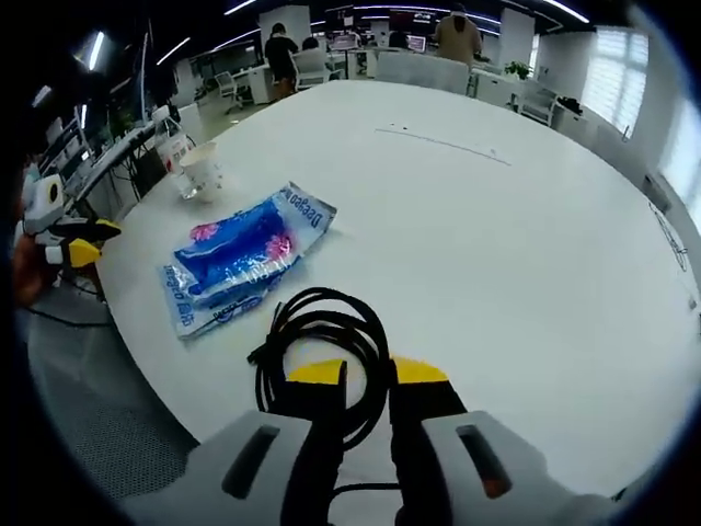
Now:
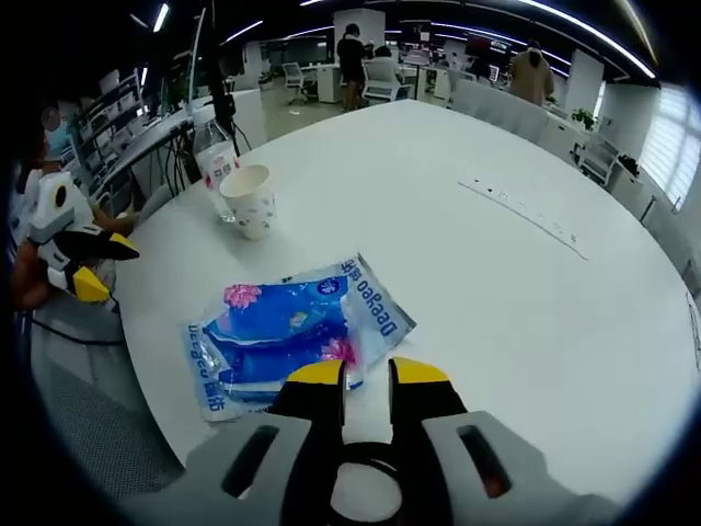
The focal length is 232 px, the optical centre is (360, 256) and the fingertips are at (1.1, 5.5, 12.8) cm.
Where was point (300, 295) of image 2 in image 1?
[247, 215]
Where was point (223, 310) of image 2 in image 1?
[190, 244]
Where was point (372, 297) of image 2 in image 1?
[302, 203]
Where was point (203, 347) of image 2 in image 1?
[175, 274]
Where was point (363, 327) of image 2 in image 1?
[298, 227]
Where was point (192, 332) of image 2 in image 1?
[167, 270]
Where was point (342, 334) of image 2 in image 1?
[280, 231]
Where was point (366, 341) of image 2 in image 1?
[300, 234]
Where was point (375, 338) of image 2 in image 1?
[307, 231]
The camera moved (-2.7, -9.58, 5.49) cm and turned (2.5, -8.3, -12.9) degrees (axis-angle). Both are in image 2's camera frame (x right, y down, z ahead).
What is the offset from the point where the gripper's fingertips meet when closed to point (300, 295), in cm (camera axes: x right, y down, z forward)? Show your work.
In image 1: (247, 215)
Lens distortion: too large to triangulate
Depth by eye ≈ 20.5 cm
Right of the camera ≈ -5.5 cm
Down from the camera ≈ 3.6 cm
From the fingertips = (right, down, depth) − fingertips = (-5.5, 3.6, 20.5) − (1.1, 5.5, 12.8) = (-6.6, -1.9, 7.7) cm
Would the fingertips close on that exact spot? no
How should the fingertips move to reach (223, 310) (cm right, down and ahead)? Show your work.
In image 1: (190, 244)
Lens distortion: too large to triangulate
Depth by eye ≈ 18.7 cm
Right of the camera ≈ -12.9 cm
Down from the camera ≈ 5.1 cm
From the fingertips = (right, down, depth) − fingertips = (-12.9, 5.1, 18.7) − (1.1, 5.5, 12.8) = (-14.0, -0.4, 5.9) cm
Would the fingertips close on that exact spot? no
